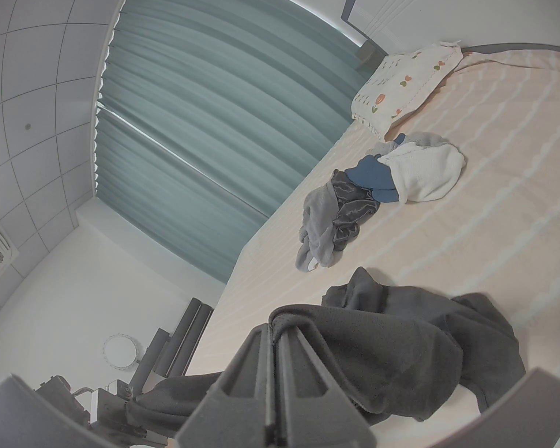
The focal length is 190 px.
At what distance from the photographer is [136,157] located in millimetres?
1812

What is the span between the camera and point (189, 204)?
2097 mm

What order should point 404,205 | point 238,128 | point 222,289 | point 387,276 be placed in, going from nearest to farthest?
point 387,276 < point 404,205 < point 238,128 < point 222,289

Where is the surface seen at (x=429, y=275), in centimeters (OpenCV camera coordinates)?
(22.4, 7.5, 23.6)

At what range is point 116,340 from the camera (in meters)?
1.761

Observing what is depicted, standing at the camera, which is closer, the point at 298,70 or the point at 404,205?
the point at 404,205

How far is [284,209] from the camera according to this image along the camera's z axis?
4.410ft

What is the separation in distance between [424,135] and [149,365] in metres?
2.997

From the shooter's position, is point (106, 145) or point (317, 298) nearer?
point (317, 298)

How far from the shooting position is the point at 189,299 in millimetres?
2570

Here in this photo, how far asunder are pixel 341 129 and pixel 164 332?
118.80 inches

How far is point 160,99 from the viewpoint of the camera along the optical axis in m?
1.398

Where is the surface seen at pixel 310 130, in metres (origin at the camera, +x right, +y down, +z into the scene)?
(0.252, -0.755, 1.441)

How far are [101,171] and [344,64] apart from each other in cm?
324.4

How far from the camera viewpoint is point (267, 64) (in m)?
1.176

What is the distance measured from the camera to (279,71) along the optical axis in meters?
1.200

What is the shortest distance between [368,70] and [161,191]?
7.923ft

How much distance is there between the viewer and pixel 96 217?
2.210 m

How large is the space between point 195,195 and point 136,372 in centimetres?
228.0

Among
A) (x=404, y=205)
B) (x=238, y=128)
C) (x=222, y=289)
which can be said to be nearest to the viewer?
(x=404, y=205)

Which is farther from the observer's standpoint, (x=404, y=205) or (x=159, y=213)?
(x=159, y=213)

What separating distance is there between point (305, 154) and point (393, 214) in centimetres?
131.4

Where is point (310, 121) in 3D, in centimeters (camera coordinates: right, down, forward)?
(25.2, -81.3, 139.9)
